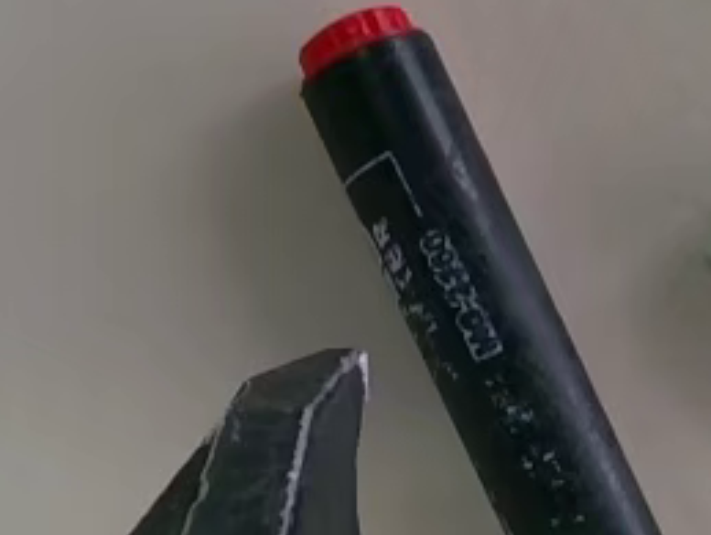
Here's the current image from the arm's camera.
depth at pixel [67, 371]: 6 inches.
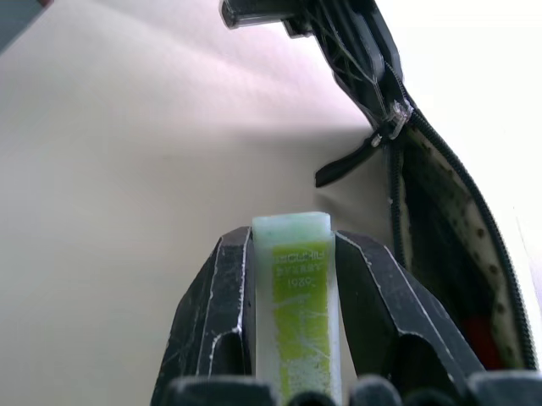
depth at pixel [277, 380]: 4 inches.
